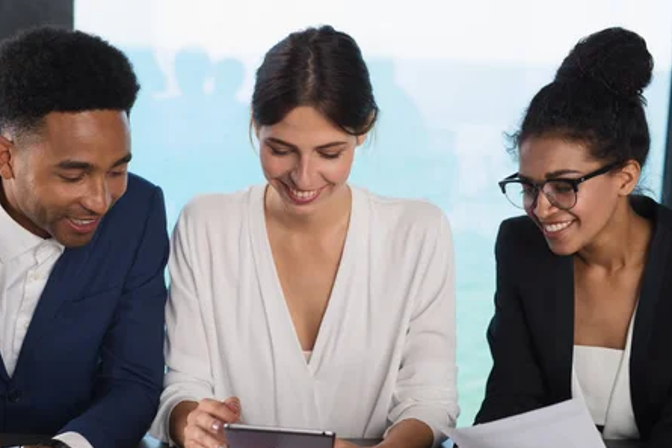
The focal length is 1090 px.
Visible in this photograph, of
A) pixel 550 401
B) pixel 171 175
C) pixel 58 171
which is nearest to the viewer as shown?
pixel 58 171

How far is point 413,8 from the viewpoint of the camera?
647 centimetres

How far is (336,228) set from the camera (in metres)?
2.81

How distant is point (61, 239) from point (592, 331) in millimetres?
1317

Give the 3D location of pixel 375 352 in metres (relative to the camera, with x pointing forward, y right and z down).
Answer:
(2.77, 0.10, 0.33)

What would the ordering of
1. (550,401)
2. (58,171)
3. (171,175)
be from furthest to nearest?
(171,175)
(550,401)
(58,171)

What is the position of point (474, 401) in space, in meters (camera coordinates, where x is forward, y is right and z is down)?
(7.63, 0.97, 1.25)

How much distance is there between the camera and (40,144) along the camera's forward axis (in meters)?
2.32

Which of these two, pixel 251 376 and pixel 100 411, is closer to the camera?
pixel 100 411

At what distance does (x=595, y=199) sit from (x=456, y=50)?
4264 mm

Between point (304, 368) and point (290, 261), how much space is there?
28 centimetres

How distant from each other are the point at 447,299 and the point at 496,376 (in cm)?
22

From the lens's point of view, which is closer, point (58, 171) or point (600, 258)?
point (58, 171)

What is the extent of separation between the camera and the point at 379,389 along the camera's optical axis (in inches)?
110

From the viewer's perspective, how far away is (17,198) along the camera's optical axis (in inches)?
96.2

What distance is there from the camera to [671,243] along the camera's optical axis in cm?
267

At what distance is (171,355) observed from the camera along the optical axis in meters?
2.66

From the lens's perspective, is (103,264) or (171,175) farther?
(171,175)

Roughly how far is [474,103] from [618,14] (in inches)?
57.7

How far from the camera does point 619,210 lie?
2.72 m

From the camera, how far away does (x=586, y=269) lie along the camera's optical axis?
2791mm

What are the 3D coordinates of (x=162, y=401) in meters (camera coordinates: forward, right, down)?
(2.54, -0.41, 0.42)

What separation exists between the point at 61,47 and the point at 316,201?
0.69 meters
